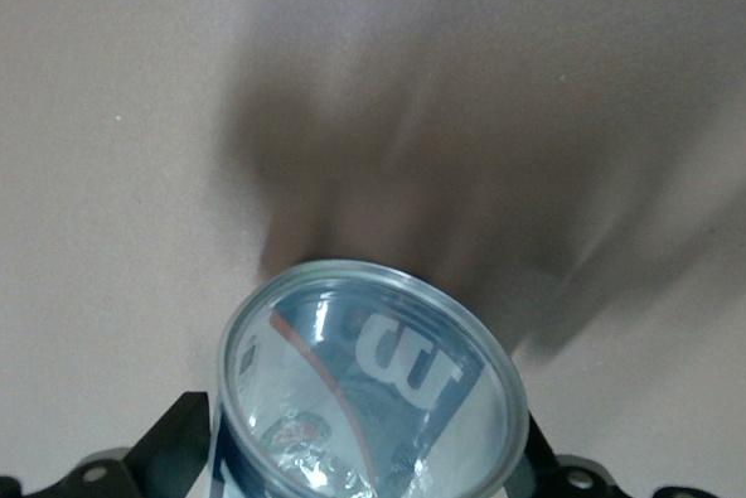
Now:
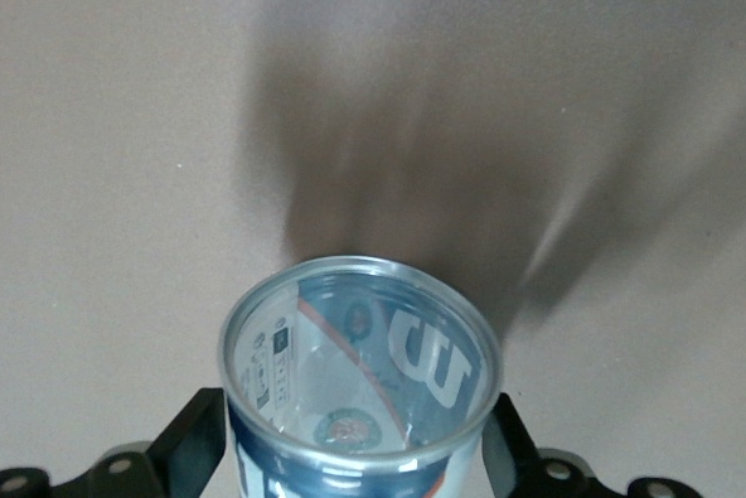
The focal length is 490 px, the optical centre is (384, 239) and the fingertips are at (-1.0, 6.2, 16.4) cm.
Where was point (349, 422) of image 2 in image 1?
[297, 425]
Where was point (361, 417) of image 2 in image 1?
[310, 419]
